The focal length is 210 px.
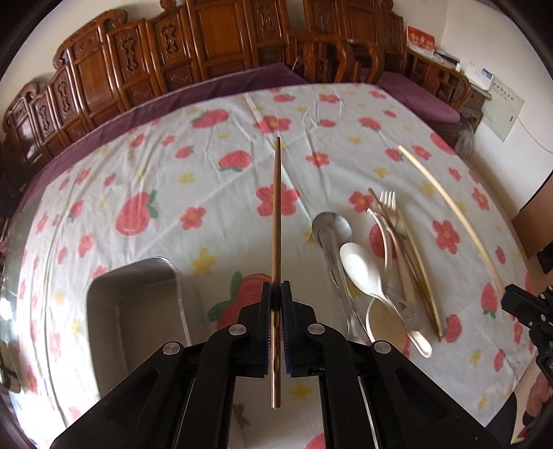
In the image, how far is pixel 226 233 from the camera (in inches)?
9.51

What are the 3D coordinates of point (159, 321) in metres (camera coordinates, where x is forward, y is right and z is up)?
(0.190, -0.125, -0.093)

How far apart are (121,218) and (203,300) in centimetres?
19.5

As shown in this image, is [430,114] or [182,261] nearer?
[182,261]

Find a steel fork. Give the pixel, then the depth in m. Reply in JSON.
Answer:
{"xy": [387, 200], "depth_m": 0.256}

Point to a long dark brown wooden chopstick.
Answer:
[275, 221]

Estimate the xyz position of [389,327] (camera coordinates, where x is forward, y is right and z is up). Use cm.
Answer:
(15.9, 10.2, -8.3)

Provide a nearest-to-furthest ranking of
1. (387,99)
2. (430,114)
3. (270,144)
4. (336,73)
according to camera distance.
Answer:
(270,144), (387,99), (336,73), (430,114)

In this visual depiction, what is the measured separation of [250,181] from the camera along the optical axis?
0.280 m

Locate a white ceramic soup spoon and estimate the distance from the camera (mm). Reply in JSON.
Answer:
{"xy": [363, 273], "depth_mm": 189}

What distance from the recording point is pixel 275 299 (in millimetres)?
116

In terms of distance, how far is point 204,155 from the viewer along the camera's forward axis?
0.314 meters

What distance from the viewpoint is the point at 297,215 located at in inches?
9.84

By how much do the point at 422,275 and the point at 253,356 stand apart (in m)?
0.224

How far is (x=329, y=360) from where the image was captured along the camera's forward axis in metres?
0.062

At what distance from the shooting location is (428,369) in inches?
5.92

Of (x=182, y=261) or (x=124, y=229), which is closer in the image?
(x=182, y=261)

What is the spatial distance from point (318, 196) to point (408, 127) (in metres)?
0.320

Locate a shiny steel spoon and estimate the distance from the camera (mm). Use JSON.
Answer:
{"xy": [332, 228], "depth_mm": 226}

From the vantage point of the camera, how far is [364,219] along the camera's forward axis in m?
0.244

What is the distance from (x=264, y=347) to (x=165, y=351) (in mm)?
38
